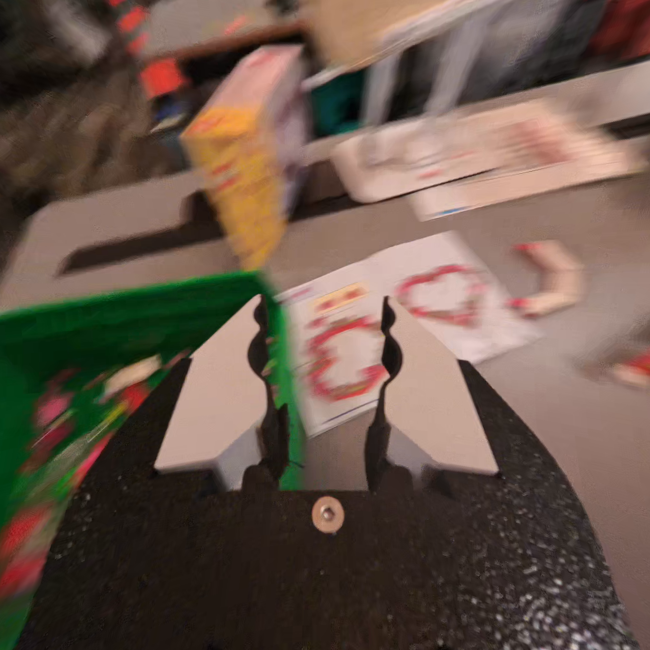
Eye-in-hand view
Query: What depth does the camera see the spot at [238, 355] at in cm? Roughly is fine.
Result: 9
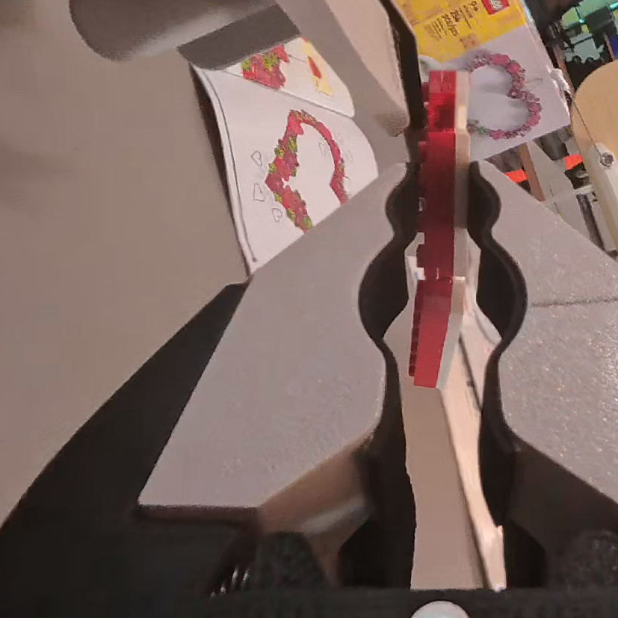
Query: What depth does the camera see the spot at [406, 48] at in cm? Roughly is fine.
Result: 15
